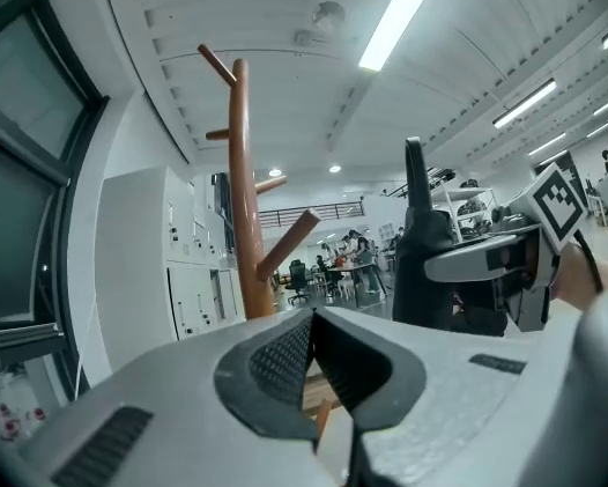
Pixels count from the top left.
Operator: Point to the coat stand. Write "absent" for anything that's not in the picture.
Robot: <241, 194>
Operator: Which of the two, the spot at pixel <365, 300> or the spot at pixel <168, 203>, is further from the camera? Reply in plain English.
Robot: Of the spot at pixel <365, 300> and the spot at pixel <168, 203>, the more remote from the camera is the spot at pixel <365, 300>.
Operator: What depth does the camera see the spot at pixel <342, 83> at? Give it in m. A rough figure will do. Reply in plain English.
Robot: In this image, the depth of the spot at pixel <342, 83> is roughly 1.3 m.
